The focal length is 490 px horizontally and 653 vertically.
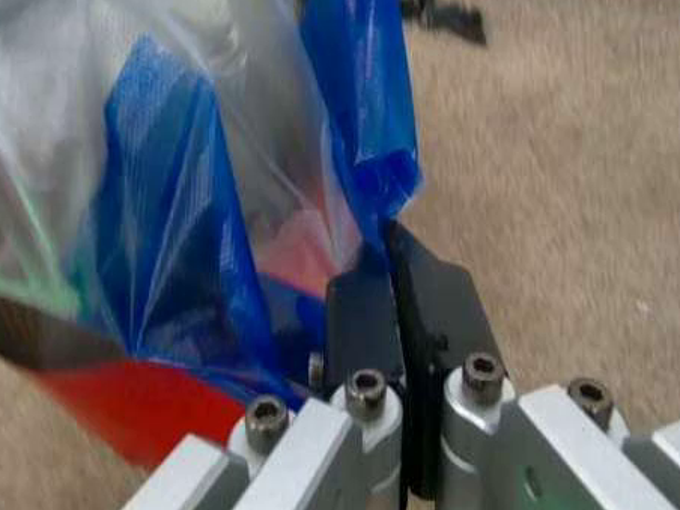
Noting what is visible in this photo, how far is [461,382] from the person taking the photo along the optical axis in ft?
0.301

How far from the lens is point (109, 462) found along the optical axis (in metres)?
0.333

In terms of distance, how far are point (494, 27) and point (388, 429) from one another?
48.0cm

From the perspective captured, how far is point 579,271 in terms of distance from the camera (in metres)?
0.352

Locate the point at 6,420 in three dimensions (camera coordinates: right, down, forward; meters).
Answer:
(-0.246, 0.092, 0.356)

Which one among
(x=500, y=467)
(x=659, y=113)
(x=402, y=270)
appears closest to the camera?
(x=500, y=467)

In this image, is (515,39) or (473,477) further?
(515,39)

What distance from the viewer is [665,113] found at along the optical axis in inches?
16.34

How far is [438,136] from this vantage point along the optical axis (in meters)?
0.439

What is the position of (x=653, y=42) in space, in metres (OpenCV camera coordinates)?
(0.295, -0.150, 0.455)

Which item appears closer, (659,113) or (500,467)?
(500,467)

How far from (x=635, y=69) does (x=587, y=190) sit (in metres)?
0.127

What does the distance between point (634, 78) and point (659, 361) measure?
223mm

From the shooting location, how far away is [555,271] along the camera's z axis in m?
0.355

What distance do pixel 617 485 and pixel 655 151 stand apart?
16.06 inches

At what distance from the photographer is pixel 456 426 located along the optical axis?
3.47 inches

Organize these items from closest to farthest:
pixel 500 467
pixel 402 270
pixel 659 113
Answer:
pixel 500 467 < pixel 402 270 < pixel 659 113

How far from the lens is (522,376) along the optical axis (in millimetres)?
317

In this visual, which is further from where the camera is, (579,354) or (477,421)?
(579,354)

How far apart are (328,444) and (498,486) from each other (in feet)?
0.112

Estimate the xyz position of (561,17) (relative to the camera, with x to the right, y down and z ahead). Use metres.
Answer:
(0.224, -0.180, 0.490)

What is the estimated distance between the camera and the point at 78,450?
339 mm

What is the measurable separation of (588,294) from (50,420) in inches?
15.44
